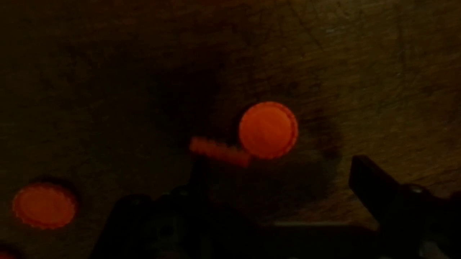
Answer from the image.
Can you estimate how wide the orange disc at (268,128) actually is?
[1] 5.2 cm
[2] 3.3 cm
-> 2
